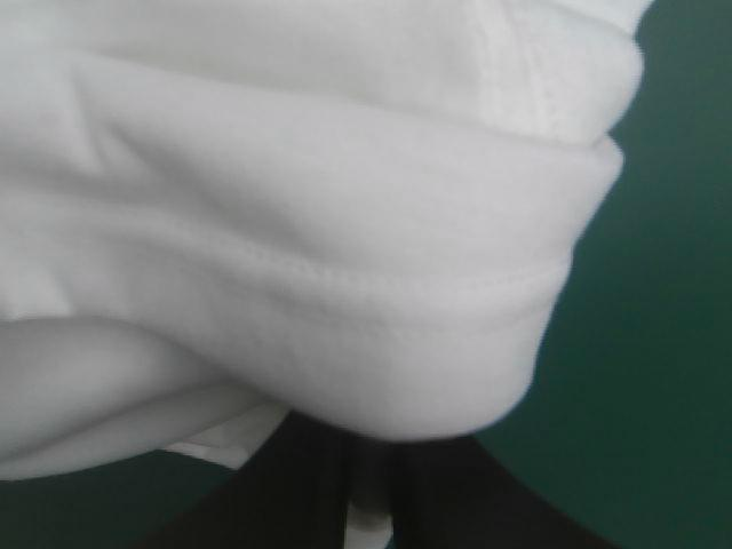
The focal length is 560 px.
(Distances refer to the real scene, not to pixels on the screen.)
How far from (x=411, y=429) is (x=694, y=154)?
0.115 metres

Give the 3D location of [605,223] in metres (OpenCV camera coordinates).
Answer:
(0.065, -0.007, 0.154)

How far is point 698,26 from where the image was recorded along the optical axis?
5.38 inches

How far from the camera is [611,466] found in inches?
7.41

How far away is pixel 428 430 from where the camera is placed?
8.4 centimetres

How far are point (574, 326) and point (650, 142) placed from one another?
5.5 centimetres

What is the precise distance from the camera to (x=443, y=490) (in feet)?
0.236

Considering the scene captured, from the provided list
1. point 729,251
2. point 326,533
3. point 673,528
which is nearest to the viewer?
point 326,533

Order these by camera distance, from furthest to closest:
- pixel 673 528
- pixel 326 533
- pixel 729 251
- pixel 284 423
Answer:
pixel 673 528
pixel 729 251
pixel 284 423
pixel 326 533

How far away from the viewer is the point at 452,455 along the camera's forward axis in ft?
0.266

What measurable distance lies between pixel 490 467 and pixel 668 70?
112mm

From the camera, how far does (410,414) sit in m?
0.082

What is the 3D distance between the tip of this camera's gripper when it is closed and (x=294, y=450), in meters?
0.042

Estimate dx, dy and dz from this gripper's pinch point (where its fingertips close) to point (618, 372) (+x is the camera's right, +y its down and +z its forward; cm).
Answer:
(7.6, 0.6, 5.2)

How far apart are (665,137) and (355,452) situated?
0.364 ft

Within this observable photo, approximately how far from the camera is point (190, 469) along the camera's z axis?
0.171m

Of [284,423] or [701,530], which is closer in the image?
[284,423]

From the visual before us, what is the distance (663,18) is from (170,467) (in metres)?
0.179

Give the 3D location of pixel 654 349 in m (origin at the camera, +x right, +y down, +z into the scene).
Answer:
(0.088, 0.031, 0.172)

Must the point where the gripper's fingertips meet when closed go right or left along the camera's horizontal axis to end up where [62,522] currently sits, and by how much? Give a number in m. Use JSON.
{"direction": "left", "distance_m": 0.093}

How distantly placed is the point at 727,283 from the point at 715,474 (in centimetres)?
7.5

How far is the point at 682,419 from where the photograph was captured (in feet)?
0.603

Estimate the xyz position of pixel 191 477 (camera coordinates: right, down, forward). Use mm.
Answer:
(-52, 69, 172)

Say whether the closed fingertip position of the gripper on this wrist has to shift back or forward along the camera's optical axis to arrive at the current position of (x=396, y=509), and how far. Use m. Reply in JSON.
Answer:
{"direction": "back", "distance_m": 0.023}

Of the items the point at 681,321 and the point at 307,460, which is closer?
the point at 307,460

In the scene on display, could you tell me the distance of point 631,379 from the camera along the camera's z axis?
176 millimetres

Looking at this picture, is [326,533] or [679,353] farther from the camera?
[679,353]
